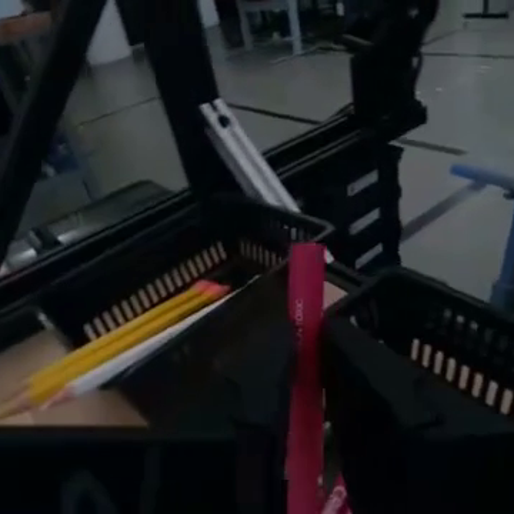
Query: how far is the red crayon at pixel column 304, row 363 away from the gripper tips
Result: 10 millimetres.
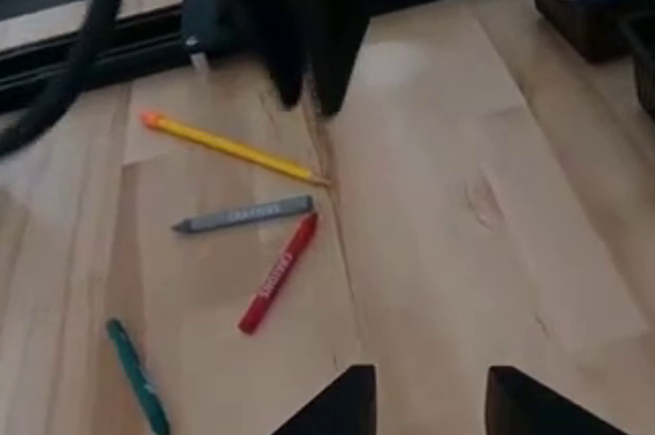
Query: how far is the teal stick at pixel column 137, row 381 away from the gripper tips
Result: 257 millimetres.
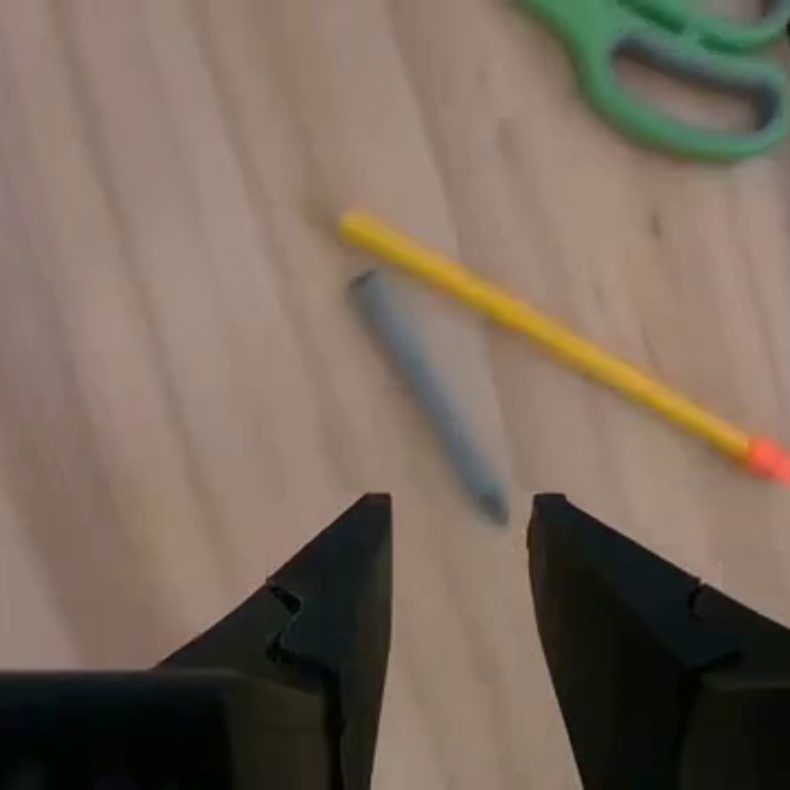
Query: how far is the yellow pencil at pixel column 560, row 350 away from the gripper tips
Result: 124 millimetres.
